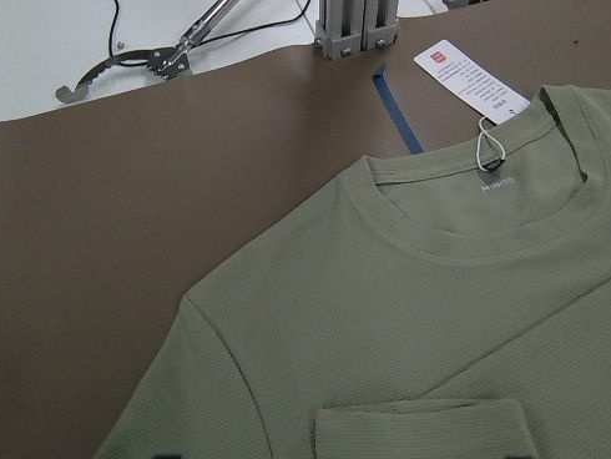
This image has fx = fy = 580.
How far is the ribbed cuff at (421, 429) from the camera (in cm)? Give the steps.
Real span ≈ 12.0 cm
Endpoints: (316, 429), (526, 429)
Span in the image = 526 - 316 = 210 px
Distance = focal length * real span / span in the image = 580 * 12.0 / 210 = 33.1 cm
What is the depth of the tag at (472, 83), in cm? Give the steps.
Real span ≈ 9.5 cm
Endpoints: (428, 50), (514, 114)
Span in the image = sqrt((514 - 428)^2 + (114 - 50)^2) = 107 px
Distance = focal length * real span / span in the image = 580 * 9.5 / 107 = 51.5 cm
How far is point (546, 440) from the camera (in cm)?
32.2
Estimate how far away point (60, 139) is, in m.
0.473
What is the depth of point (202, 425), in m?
0.335
